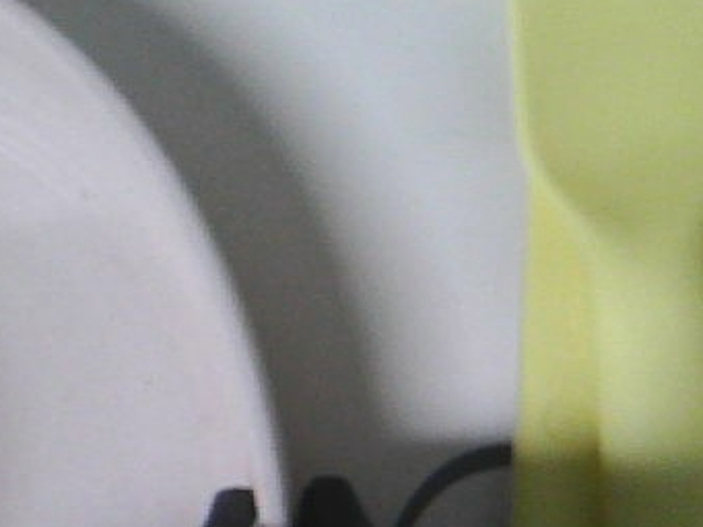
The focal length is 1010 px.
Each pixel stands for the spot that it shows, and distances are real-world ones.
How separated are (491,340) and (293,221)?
34 mm

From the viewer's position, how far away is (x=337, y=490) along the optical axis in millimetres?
111

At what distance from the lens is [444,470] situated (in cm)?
12.5

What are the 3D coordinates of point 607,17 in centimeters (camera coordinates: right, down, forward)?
(2.9, -2.8, 11.9)

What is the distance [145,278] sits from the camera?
145 mm

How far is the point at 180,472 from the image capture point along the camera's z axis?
138mm

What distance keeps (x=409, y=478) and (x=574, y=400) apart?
0.026 m

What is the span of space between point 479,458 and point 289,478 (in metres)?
0.027

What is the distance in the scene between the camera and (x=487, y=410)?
12.5 cm

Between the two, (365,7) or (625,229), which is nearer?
(625,229)

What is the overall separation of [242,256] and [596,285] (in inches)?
2.14

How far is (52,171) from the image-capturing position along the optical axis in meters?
0.153

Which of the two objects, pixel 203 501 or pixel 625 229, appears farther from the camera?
pixel 203 501

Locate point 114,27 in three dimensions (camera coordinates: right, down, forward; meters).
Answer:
(-0.039, -0.039, 0.166)

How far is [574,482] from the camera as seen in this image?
0.366 feet

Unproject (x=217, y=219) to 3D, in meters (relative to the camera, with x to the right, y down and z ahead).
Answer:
(-0.020, -0.007, 0.149)

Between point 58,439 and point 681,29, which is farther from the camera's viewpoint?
point 58,439

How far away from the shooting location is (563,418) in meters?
0.113

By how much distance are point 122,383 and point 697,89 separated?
8.5cm

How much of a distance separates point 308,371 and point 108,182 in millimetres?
42

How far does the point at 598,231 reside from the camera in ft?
0.370
